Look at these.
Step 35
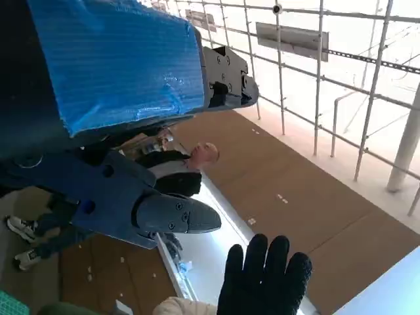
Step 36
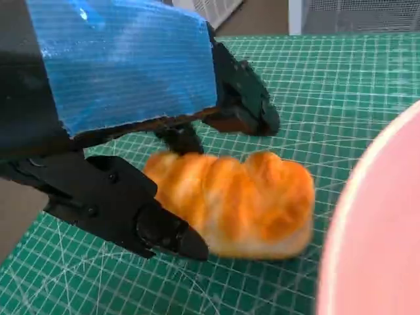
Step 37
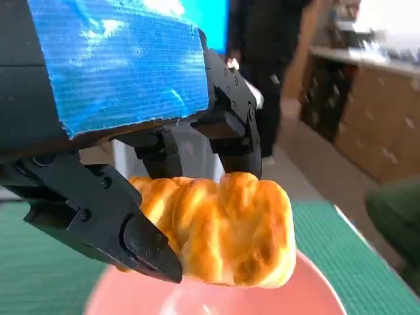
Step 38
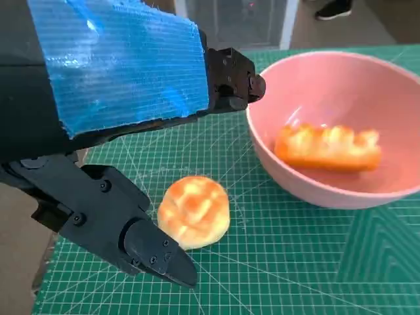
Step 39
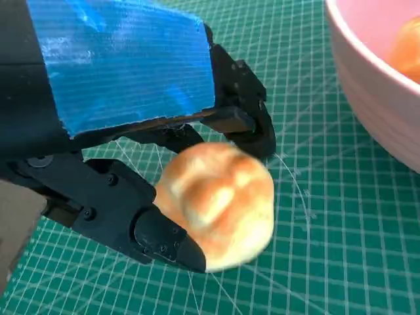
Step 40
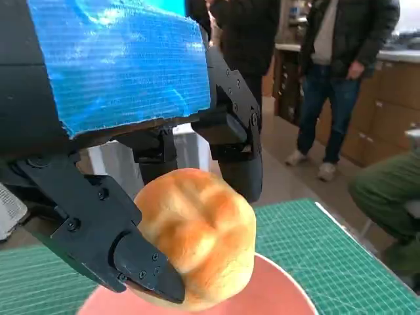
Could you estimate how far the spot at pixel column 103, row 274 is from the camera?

Depth: 0.08 meters.

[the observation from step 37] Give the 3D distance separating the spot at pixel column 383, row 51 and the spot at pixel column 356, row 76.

Estimated: 0.63 meters.

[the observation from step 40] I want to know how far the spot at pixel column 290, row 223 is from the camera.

About 0.44 meters.

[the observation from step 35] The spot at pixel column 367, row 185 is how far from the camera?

2.49 meters.

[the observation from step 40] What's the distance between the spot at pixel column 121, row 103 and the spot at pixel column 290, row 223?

About 0.43 meters, straight-line.

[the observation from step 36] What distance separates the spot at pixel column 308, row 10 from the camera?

Around 1.17 meters.

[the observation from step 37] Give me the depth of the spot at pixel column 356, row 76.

It's about 2.32 meters away.

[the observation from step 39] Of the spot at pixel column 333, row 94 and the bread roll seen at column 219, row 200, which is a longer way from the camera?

The spot at pixel column 333, row 94 is the more distant one.

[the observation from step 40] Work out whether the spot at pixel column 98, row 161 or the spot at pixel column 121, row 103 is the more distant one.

The spot at pixel column 98, row 161 is more distant.

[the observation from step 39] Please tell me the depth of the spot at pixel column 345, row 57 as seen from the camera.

Roughly 0.10 meters.

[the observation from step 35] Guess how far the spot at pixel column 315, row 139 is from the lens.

Close to 2.98 meters.

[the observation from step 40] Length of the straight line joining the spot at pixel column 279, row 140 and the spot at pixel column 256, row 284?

Around 2.53 meters, point to point.

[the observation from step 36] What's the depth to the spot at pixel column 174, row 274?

I'd estimate 0.16 meters.

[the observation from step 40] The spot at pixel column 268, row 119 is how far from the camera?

Approximately 3.29 meters.

